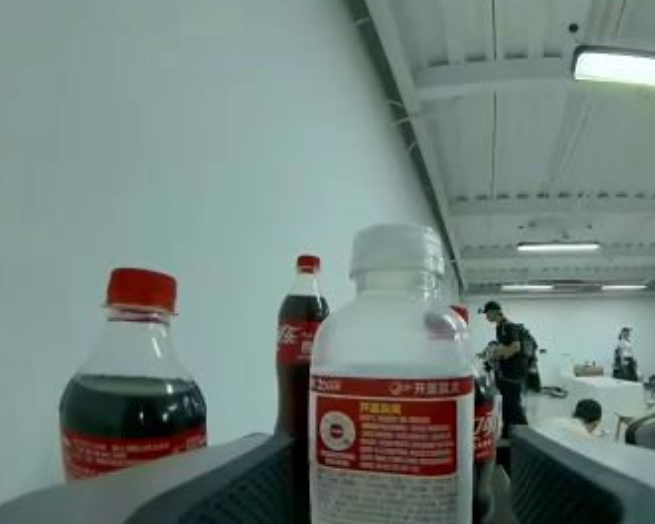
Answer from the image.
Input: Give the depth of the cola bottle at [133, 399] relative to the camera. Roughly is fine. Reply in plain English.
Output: From where the picture was taken, the cola bottle at [133, 399] is about 9 centimeters away.
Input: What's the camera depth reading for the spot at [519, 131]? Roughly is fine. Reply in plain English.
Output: The scene depth at the spot at [519, 131] is 199 centimeters.
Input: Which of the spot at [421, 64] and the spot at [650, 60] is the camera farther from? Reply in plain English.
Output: Of the spot at [421, 64] and the spot at [650, 60], the camera is farther from the spot at [421, 64].
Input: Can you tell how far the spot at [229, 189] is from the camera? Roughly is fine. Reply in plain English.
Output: In this image, the depth of the spot at [229, 189] is roughly 68 centimeters.
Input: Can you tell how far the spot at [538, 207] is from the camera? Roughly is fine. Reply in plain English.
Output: The scene depth at the spot at [538, 207] is 279 centimeters.
